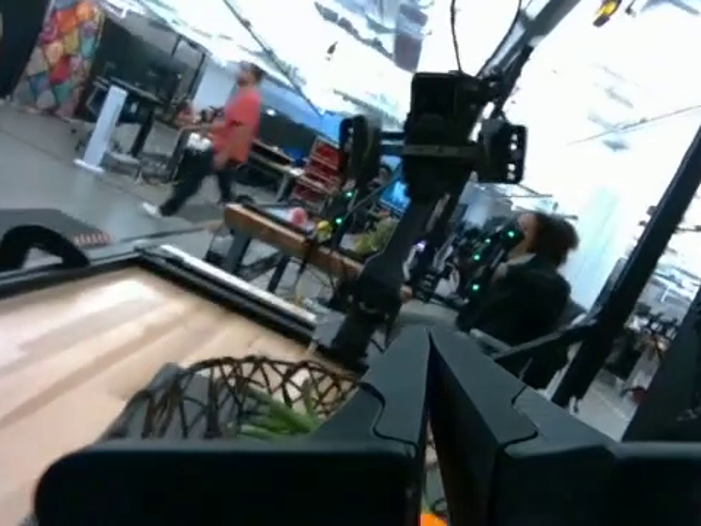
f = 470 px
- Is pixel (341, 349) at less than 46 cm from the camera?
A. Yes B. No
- B
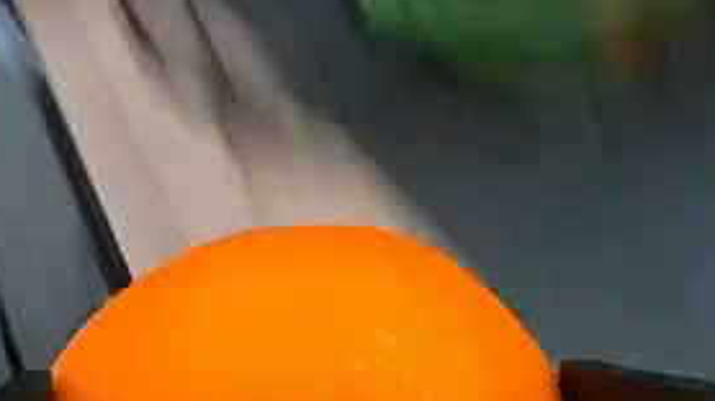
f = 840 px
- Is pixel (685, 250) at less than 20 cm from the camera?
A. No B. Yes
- A
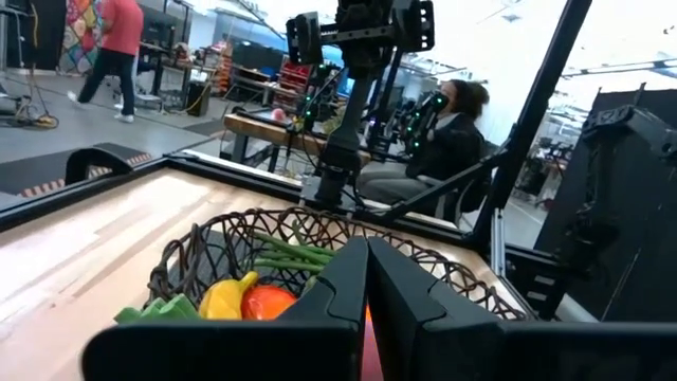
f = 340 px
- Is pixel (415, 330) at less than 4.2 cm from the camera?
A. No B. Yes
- A
